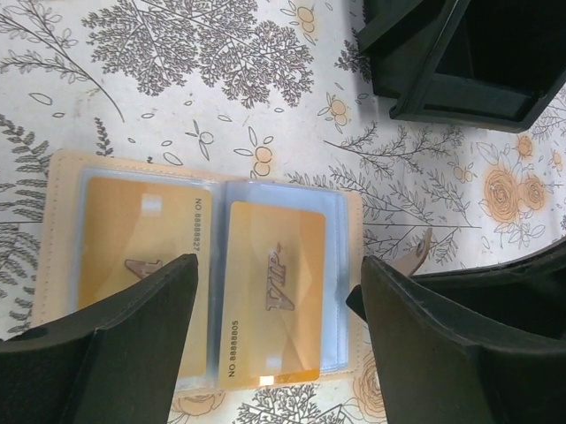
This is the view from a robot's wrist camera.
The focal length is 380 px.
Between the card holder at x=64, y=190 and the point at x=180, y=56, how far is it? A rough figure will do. around 9 cm
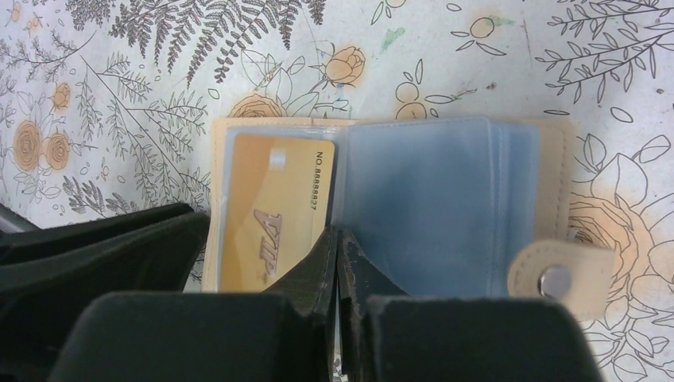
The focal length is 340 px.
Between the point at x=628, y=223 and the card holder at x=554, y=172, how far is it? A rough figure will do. around 3 cm
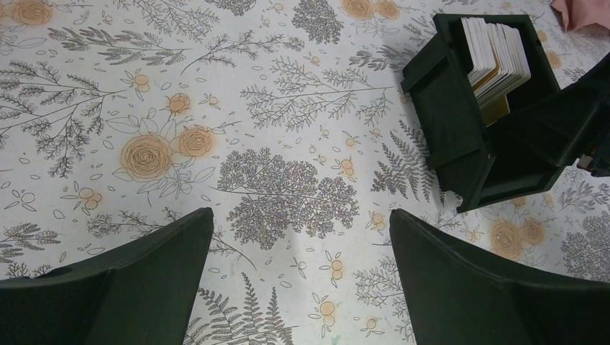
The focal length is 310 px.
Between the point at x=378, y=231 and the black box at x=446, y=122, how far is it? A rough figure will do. around 12 cm
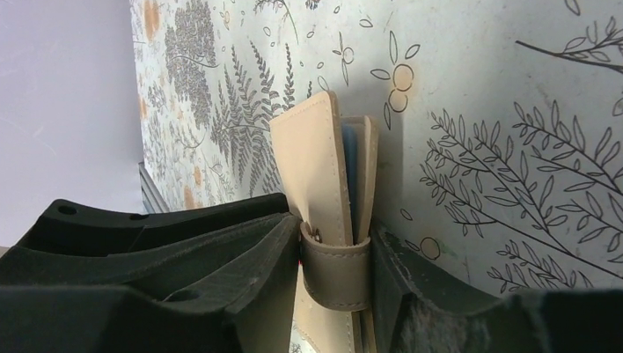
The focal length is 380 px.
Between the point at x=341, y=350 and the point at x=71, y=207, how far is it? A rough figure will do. around 15 cm
